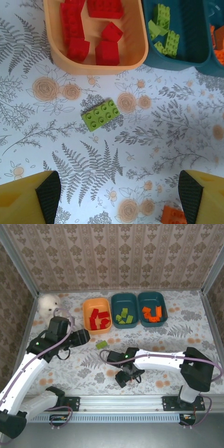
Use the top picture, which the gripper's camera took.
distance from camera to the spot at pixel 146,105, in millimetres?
Approx. 368 mm.
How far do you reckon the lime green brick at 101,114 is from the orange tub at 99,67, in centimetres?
Approx. 8.4 cm.
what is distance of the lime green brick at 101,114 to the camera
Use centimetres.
Approx. 31.5 cm.
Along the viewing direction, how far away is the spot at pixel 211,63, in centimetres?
Approx. 39.7 cm.
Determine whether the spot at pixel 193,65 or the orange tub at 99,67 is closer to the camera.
The orange tub at 99,67.
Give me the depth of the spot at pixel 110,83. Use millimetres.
Approx. 343 mm.
